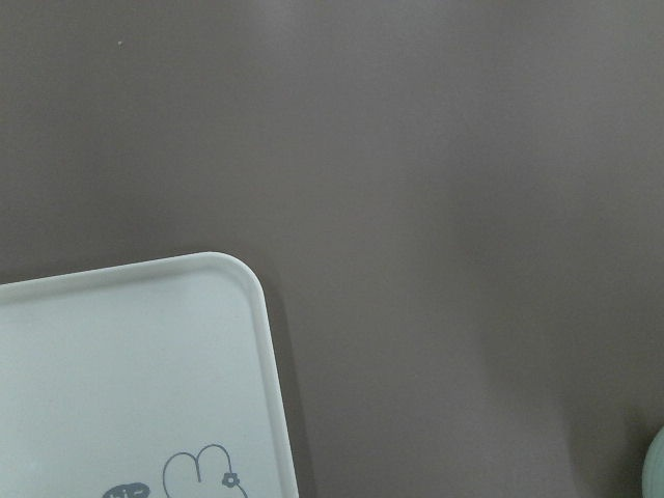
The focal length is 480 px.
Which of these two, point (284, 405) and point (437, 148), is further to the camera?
point (437, 148)

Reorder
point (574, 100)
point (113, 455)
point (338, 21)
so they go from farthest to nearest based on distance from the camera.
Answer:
point (574, 100), point (338, 21), point (113, 455)

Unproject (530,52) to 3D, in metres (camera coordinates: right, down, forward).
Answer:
(0.155, -0.156, 0.377)

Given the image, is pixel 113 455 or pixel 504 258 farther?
pixel 504 258

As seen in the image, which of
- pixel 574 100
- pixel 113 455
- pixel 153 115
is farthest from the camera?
pixel 574 100

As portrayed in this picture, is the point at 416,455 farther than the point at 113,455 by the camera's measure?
Yes

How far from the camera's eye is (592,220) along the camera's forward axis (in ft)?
1.212

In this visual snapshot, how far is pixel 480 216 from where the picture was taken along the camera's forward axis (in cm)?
35.5

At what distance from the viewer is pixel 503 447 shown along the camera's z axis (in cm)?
33.8

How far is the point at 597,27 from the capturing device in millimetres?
390

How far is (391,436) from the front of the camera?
1.071 ft

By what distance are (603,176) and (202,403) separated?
1.111 ft

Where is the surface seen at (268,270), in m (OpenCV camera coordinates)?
(-0.043, 0.012, 0.326)

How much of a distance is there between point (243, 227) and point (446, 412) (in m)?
0.189

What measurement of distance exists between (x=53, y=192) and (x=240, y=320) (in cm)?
14.5

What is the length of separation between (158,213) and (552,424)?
312 millimetres

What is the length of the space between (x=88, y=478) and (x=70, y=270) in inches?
5.06

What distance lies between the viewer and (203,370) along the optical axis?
0.311m

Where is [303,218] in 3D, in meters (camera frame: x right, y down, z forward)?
(-0.020, -0.023, 0.334)

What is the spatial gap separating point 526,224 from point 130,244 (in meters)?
0.280

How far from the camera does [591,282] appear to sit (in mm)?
364

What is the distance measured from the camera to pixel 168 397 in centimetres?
30.5

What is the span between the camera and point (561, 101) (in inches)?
14.83
